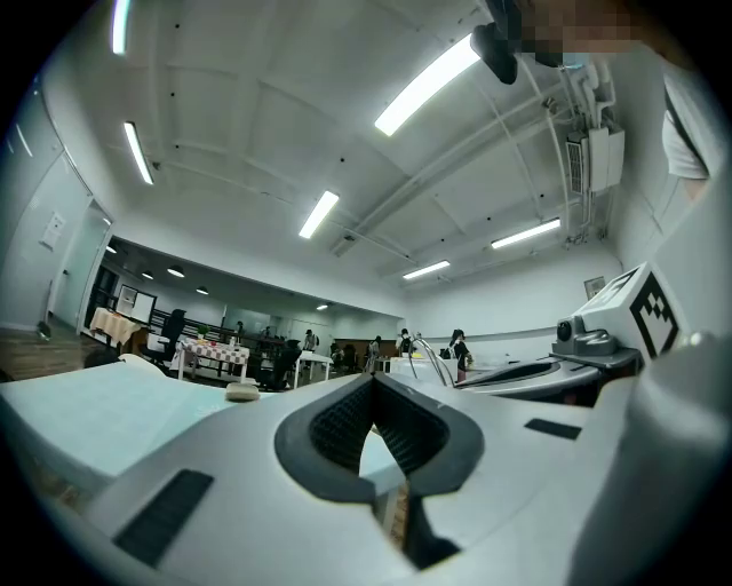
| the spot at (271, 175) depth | 2.48 metres |
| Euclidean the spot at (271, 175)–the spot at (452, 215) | 3.28 metres |
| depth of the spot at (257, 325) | 5.35 metres |
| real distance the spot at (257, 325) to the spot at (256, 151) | 5.22 metres |
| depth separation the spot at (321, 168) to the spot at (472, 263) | 1.43 metres |
